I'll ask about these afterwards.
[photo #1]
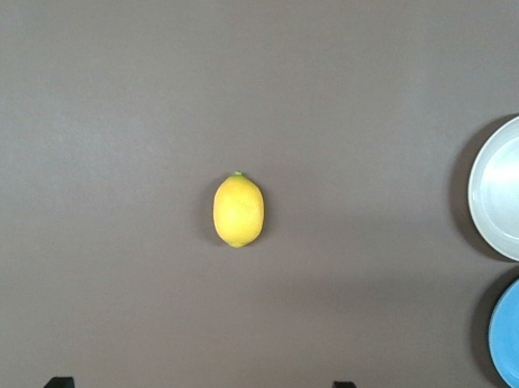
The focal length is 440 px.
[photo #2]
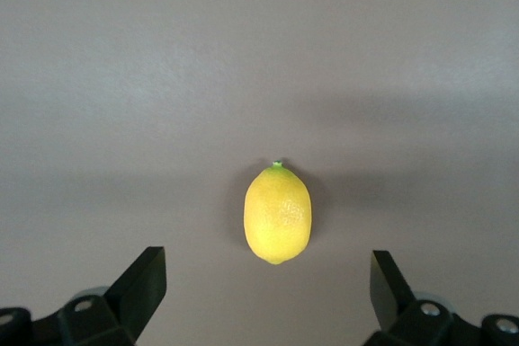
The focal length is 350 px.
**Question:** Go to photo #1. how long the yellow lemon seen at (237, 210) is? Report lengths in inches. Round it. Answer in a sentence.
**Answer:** Based on the photo, the length of the yellow lemon seen at (237, 210) is estimated at 4 in.

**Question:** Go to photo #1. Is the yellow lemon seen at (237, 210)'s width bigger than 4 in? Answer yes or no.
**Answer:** no

